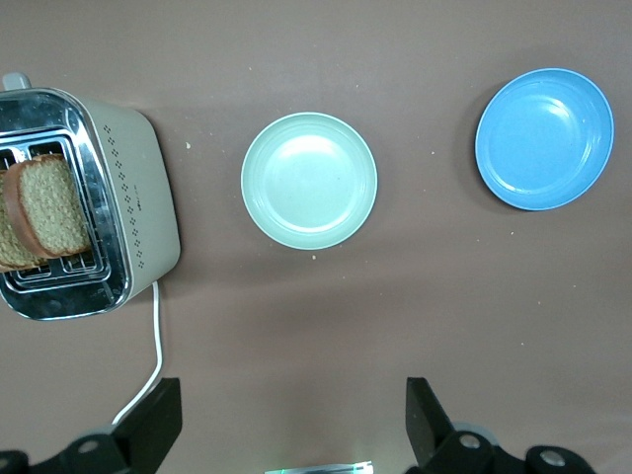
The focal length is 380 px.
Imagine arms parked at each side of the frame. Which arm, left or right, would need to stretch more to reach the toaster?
right
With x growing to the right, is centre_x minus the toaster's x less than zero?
no
